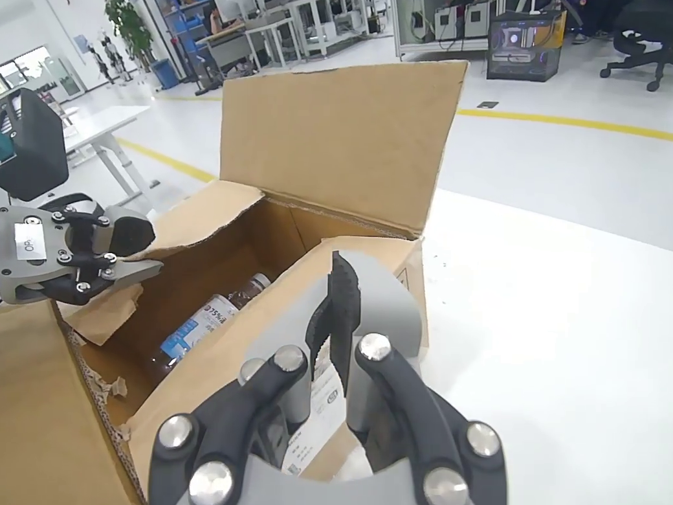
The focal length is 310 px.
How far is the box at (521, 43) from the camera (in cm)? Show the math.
Actual size ≈ 51.2 cm
Endpoints: (489, 42), (561, 46)
Apparent size = √((561 − 489)² + (46 − 42)²) = 72 px
Depth = focal length × actual size / apparent size = 310 × 51.2 / 72 = 220.4 cm
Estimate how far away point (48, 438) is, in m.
0.178
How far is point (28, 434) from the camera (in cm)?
18.0
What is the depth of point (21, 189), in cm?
18.1
